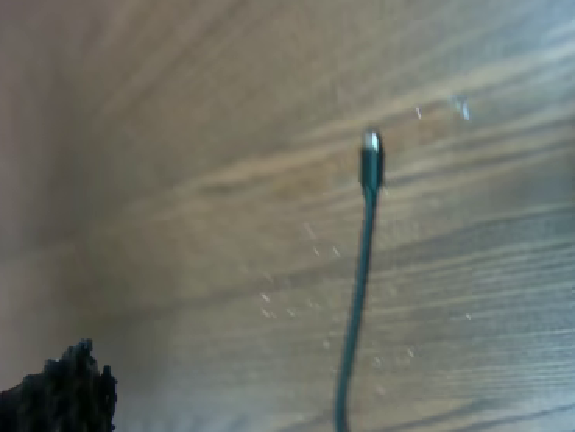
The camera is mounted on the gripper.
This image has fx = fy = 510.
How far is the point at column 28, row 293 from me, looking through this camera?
48.4 centimeters.
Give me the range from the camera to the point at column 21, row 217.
46.0 centimeters.
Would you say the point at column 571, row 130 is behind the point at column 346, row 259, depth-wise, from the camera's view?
No.
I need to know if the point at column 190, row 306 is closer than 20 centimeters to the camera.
No.
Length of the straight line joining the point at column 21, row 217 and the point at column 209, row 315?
20.7 centimeters.
